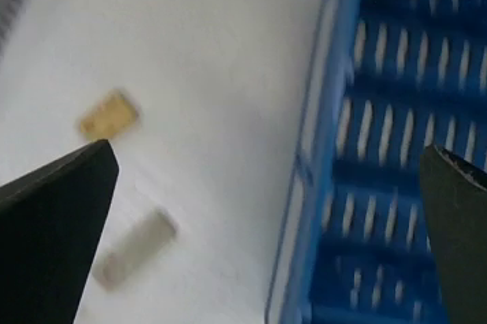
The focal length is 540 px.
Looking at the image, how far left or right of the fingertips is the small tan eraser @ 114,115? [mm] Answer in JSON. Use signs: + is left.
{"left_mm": 103}
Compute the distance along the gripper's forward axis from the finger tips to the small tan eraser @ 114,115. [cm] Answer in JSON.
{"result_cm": 11.9}
